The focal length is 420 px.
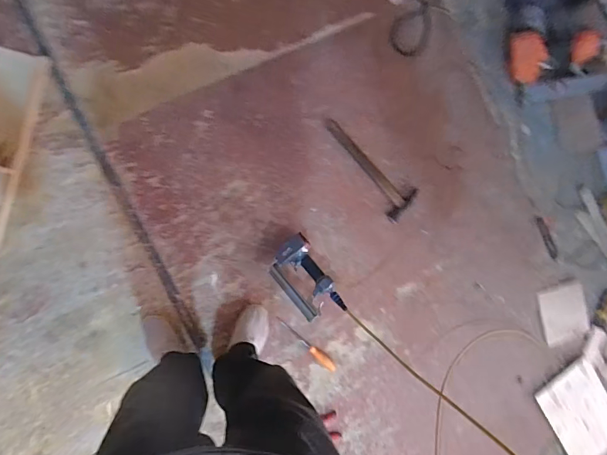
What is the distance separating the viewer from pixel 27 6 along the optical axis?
1.091 m

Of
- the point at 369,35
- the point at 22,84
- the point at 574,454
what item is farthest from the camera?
the point at 574,454

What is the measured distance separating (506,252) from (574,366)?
51.2 centimetres

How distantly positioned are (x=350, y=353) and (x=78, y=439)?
0.799 metres

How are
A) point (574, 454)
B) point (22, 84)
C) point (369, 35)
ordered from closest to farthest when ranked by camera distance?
1. point (22, 84)
2. point (369, 35)
3. point (574, 454)

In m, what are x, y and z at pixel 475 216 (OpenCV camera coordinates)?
(0.561, -0.037, 1.354)

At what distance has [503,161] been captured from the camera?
4.509 ft

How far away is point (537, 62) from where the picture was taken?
1.414 metres

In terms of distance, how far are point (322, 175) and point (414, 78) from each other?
1.427ft

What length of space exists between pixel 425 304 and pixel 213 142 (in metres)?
0.847

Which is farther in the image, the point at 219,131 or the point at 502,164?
the point at 502,164

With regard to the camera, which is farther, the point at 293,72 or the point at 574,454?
the point at 574,454

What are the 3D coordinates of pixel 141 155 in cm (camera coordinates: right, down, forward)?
(-45.6, -20.4, 117.1)

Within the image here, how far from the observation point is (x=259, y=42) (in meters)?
1.243

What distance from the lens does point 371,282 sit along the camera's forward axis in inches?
52.68

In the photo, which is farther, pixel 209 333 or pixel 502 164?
pixel 502 164

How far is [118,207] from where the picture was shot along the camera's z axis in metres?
1.163

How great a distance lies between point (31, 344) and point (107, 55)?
819 millimetres

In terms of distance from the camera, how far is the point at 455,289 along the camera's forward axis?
4.479 feet

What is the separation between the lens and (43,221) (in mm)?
1121

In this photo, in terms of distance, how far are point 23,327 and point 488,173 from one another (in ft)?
4.749

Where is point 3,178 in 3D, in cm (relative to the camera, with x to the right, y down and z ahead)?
(-77.5, -12.7, 107.4)

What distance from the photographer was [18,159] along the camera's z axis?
43.05 inches
